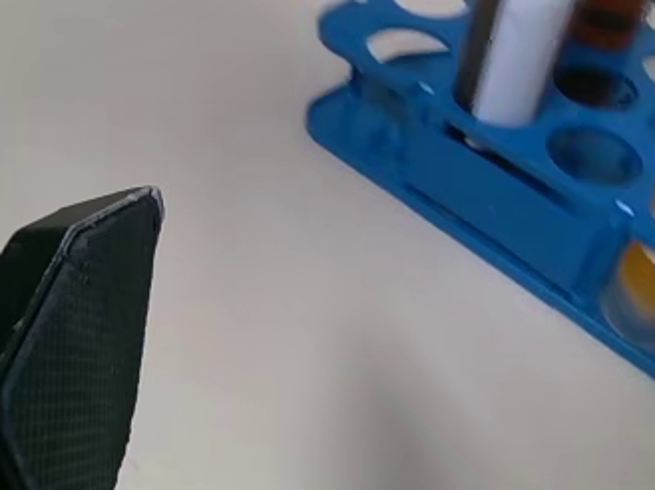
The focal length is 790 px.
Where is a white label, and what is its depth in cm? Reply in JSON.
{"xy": [532, 14], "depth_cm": 20.7}
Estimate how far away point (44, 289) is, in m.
0.071
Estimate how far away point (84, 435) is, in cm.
7.4
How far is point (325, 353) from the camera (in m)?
0.214
